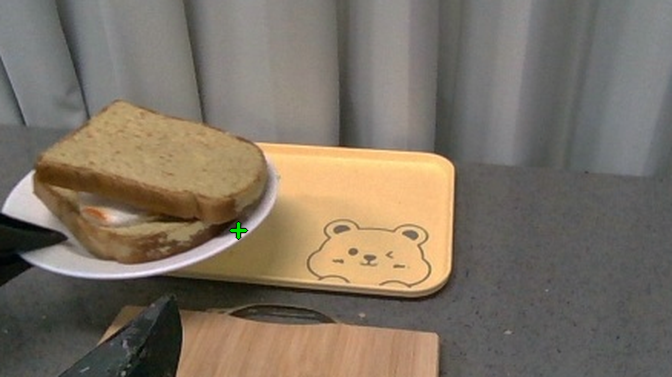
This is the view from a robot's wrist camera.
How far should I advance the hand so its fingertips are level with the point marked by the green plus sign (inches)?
approx. 11.3 inches

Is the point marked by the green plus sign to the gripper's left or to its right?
left

